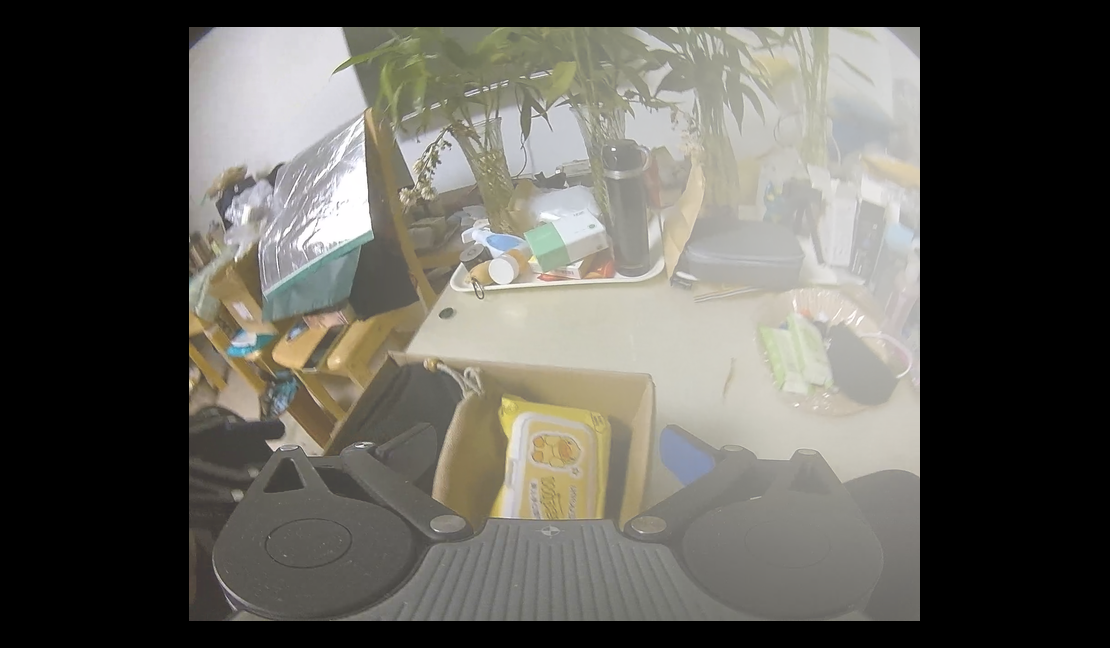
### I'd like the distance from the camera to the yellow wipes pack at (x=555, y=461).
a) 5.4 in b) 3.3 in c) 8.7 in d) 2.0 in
c

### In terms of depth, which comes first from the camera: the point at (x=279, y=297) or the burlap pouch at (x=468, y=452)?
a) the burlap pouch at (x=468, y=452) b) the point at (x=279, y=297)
a

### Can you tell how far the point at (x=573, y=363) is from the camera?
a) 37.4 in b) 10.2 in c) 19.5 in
c

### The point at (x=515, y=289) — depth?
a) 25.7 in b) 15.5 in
a

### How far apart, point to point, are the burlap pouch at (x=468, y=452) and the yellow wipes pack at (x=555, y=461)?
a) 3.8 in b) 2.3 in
b

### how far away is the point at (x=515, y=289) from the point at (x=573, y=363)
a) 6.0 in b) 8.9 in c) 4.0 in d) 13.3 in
b

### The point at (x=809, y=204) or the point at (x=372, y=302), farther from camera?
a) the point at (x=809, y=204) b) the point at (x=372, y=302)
b

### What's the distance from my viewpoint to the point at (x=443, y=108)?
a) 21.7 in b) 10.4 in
a

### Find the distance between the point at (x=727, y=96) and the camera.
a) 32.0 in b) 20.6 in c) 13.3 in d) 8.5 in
b

